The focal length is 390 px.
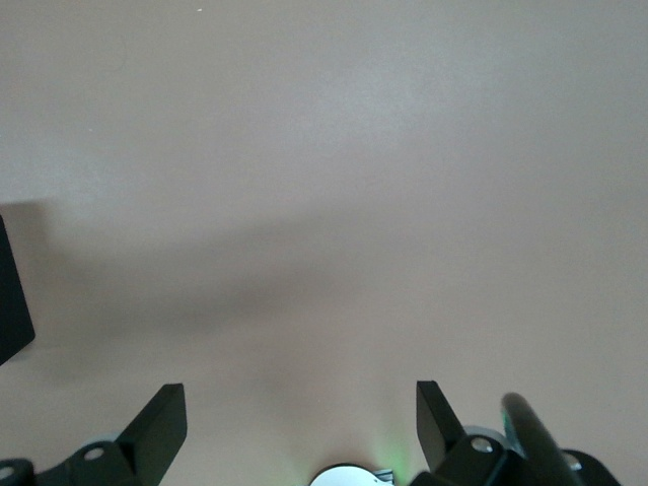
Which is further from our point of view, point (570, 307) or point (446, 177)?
point (570, 307)

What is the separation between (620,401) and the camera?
26.52 inches

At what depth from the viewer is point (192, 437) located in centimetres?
69.7

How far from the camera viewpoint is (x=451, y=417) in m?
0.119

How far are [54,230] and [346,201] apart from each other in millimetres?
464

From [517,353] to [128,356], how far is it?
2.171ft

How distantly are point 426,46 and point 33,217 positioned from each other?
2.140ft

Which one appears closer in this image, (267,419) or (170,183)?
(170,183)

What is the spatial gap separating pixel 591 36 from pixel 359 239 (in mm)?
440

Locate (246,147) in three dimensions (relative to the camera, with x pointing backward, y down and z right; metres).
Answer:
(-0.591, -0.143, -0.116)

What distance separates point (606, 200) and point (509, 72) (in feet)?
0.825

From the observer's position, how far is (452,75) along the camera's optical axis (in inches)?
22.27

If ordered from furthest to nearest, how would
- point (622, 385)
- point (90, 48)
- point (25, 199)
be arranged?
point (622, 385), point (25, 199), point (90, 48)

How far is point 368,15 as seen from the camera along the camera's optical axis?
1.805 feet

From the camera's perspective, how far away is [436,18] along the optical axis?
1.804 ft

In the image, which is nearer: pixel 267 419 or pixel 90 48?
pixel 90 48

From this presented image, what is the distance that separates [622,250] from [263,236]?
57.2cm

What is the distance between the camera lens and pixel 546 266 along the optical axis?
2.048 ft

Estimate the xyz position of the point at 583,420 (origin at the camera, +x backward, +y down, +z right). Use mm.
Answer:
(-683, 314, 460)

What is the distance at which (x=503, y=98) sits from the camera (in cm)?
57.1

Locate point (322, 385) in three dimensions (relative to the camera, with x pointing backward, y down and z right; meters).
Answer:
(-0.673, 0.245, -0.002)

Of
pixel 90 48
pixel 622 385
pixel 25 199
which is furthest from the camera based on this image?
pixel 622 385

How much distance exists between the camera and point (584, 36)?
1.810 ft
